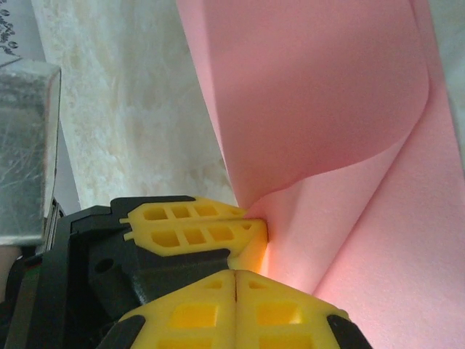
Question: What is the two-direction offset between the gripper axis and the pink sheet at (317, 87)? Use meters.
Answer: It's 0.031 m to the right and 0.057 m up.

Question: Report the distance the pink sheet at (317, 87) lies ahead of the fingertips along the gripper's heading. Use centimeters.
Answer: Estimated 4.0 cm.

